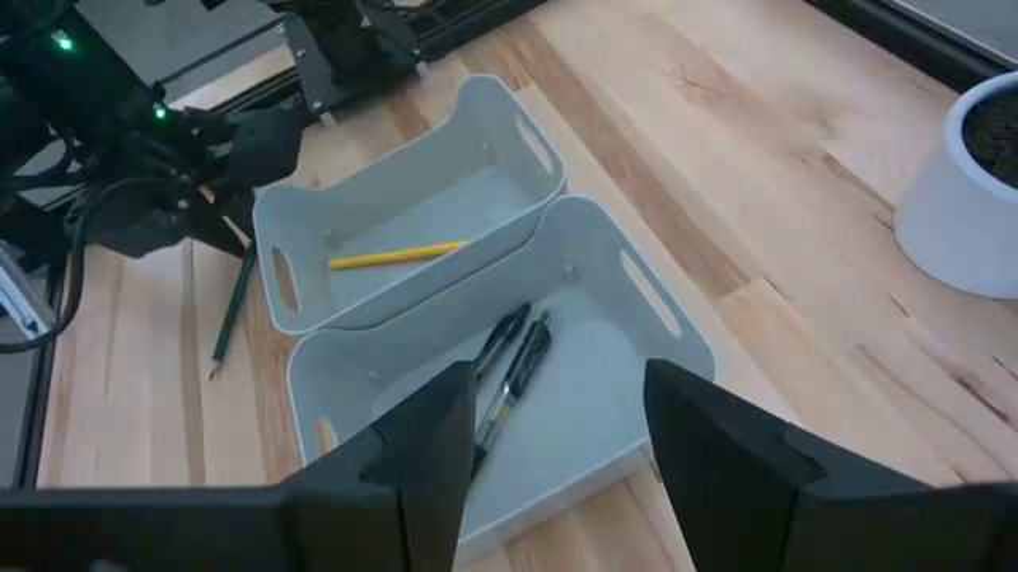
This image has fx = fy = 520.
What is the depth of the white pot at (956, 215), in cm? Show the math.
Real size ≈ 9.9 cm
Opposite edges: (955, 104), (955, 286)
Apparent size = 286 - 104 = 182 px
Distance from the camera = focal length × real size / apparent size = 520 × 9.9 / 182 = 28.3 cm
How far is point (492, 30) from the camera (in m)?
0.536
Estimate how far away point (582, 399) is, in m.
0.310
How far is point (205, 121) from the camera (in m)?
0.420
